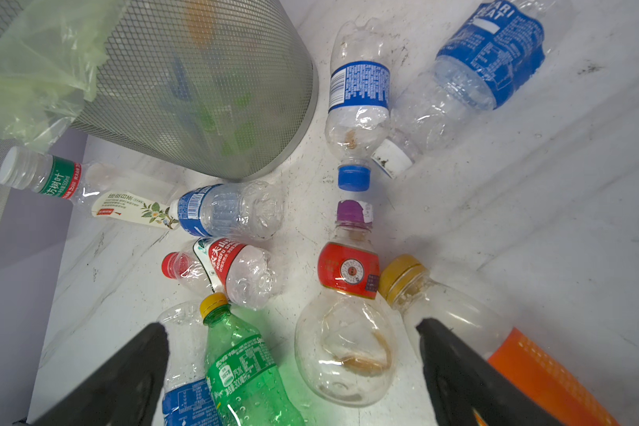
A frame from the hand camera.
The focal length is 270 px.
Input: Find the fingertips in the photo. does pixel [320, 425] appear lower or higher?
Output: Lower.
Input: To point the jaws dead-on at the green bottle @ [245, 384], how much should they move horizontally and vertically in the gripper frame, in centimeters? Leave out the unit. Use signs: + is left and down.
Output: (+3.6, +16.0)
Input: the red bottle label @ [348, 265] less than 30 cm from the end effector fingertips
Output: Yep.
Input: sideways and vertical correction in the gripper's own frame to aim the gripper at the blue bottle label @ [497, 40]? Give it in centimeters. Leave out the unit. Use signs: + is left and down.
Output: (-15.1, -8.7)
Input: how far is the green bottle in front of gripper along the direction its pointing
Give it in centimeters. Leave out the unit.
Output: 7.0
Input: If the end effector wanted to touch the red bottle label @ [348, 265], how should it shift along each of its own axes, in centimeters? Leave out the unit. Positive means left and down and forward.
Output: (-4.8, +6.1, +9.6)
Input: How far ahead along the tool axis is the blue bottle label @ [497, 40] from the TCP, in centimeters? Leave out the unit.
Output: 14.8
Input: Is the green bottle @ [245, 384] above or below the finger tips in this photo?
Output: Below.
